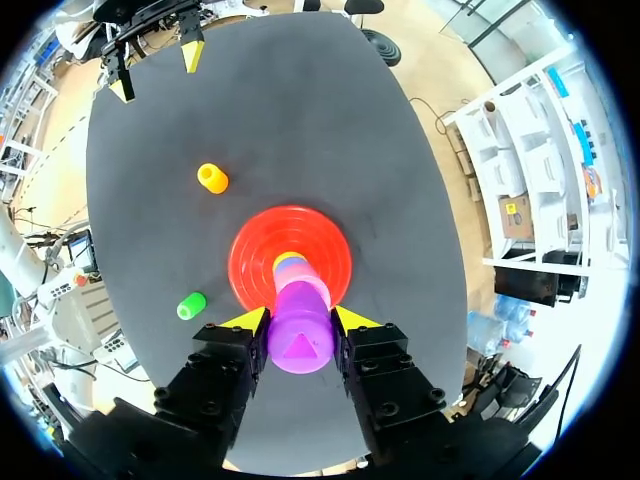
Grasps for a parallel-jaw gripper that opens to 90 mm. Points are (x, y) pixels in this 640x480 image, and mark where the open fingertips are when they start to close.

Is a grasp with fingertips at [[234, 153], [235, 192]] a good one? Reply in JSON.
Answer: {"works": false, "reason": "slips"}

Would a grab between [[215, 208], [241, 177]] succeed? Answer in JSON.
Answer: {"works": false, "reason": "slips"}

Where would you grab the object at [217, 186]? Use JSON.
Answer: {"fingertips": [[204, 195], [227, 166]]}

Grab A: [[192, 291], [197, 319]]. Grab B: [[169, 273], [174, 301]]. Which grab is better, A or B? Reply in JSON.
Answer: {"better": "A", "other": "misses"}

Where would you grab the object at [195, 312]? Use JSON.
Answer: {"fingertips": [[184, 291], [204, 317]]}

